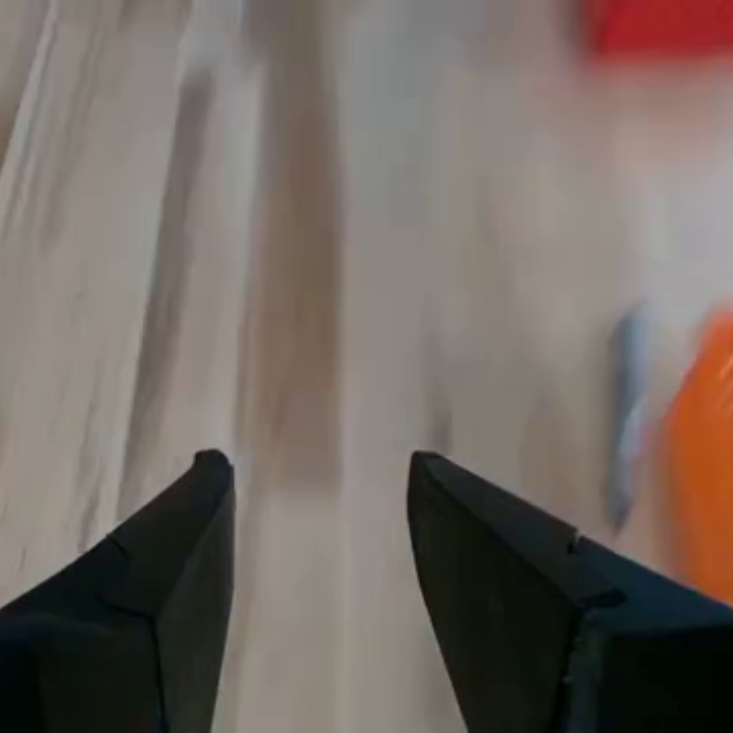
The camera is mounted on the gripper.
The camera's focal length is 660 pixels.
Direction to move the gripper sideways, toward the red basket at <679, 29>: right.
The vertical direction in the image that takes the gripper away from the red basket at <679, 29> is down.
